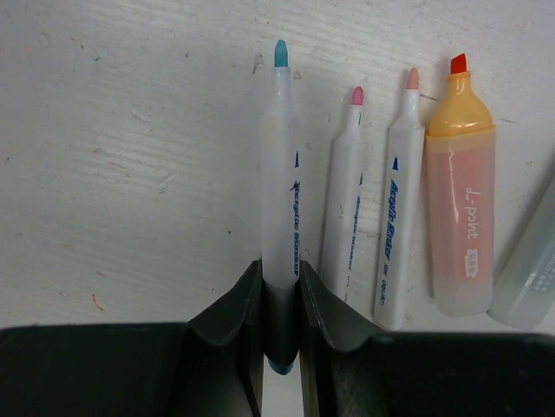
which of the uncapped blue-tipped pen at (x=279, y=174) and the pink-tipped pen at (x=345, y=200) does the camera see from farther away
the pink-tipped pen
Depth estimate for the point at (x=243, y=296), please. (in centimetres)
10.1 cm
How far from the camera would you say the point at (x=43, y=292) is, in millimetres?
158 mm
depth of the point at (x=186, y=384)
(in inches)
1.6 in
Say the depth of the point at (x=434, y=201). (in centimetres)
13.2 cm
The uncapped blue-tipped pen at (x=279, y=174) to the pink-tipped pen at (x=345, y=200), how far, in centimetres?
3.8 cm
